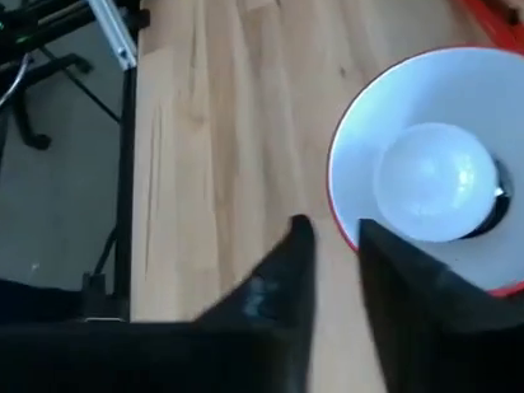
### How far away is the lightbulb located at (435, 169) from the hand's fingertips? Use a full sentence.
The Euclidean distance from the gripper fingertips to the lightbulb located at (435, 169) is 95 millimeters.

